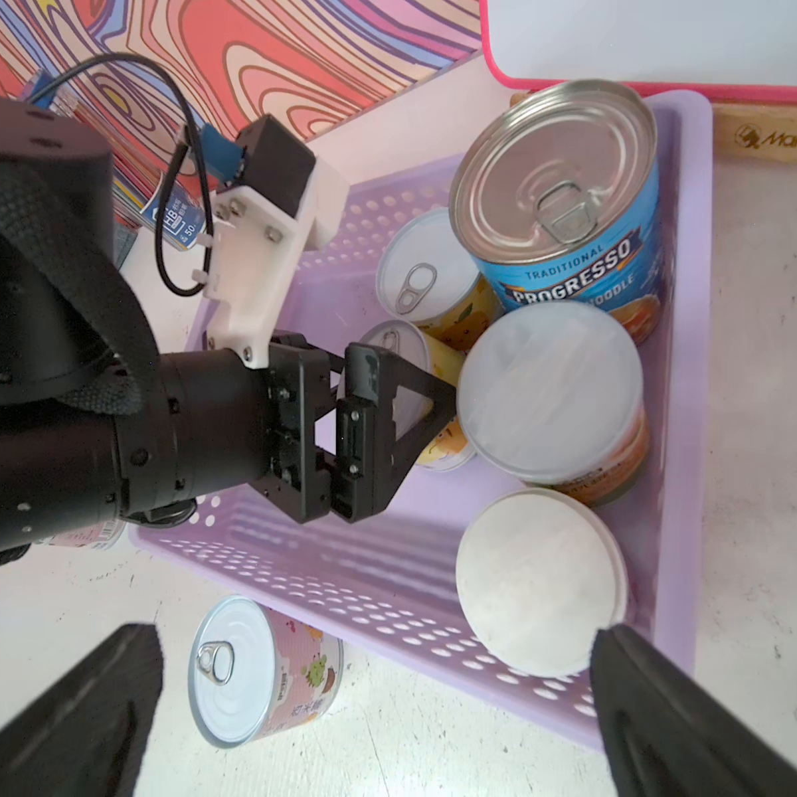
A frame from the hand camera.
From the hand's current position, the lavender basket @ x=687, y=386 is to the right.
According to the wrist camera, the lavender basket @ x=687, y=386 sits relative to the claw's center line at 17 millimetres up.
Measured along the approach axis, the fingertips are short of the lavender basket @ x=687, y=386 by 89 millimetres.
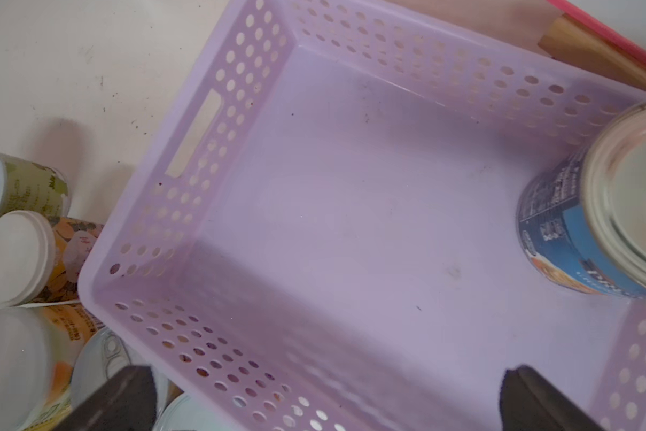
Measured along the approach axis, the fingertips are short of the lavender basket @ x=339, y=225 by 188 millimetres.
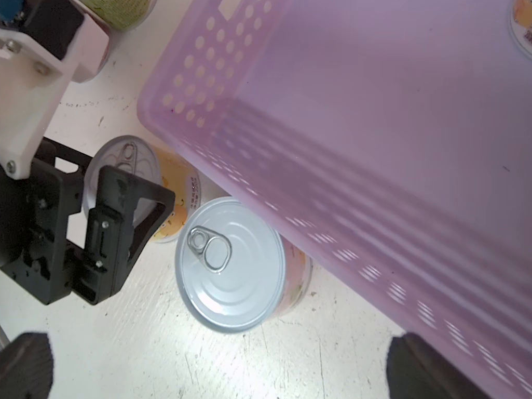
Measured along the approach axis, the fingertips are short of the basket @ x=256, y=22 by 244 millimetres.
